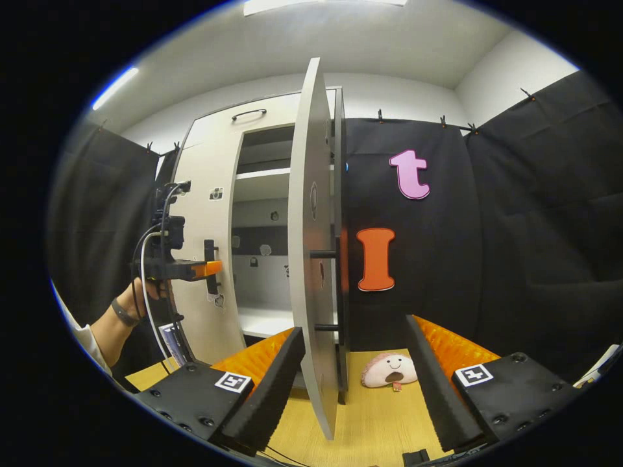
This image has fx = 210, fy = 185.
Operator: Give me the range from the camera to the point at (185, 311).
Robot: The depth of the point at (185, 311) is 53.5 centimeters.
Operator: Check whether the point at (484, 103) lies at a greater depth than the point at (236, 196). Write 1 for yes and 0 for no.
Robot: 1
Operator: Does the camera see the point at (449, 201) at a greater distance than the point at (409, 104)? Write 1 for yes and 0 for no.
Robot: 0
